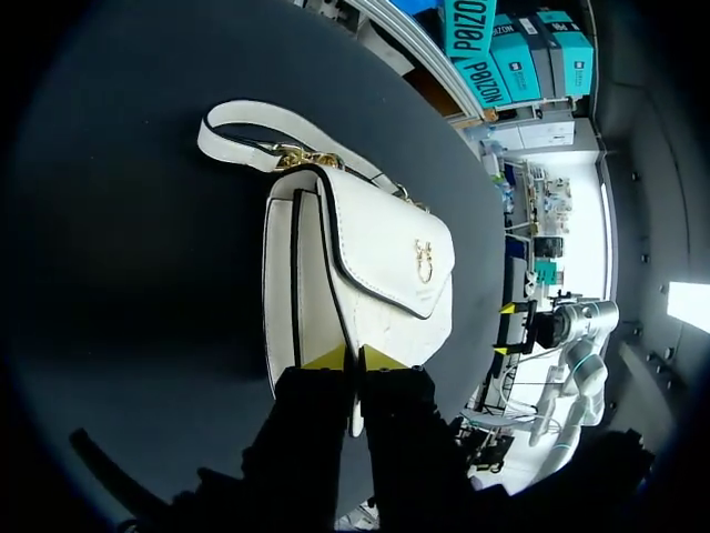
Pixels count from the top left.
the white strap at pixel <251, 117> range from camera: 0.135 m
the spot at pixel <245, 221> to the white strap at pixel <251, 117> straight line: 0.080 m
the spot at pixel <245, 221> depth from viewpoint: 0.146 m
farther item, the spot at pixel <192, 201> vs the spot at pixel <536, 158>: The spot at pixel <536, 158>
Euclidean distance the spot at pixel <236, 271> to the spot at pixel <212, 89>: 0.141 m
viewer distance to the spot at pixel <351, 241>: 0.113 m
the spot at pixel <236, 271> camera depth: 0.142 m
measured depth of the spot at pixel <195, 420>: 0.111 m
